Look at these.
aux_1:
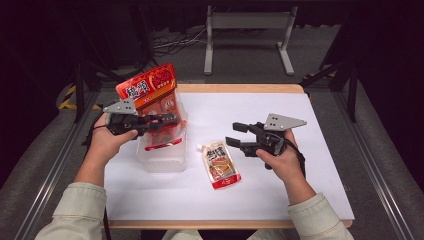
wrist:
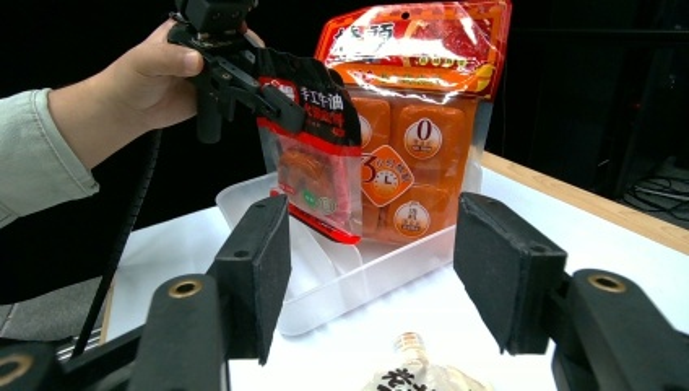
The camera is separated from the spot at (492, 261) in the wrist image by 8 centimeters.
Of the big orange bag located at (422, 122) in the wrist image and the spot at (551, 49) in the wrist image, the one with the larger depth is the spot at (551, 49) in the wrist image.
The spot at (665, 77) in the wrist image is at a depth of 121 centimeters.
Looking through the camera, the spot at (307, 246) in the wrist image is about 40 centimeters away.
